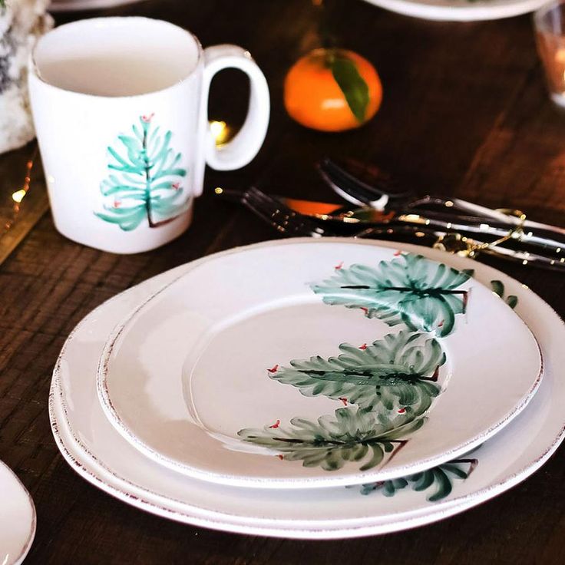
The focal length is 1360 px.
- the mug handle longest visible dimension: 0.071 m
- the mug handle width across: 0.040 m
- the white salad plate at (315, 365) overall length: 0.211 m
- true width of the orange fruit: 0.063 m
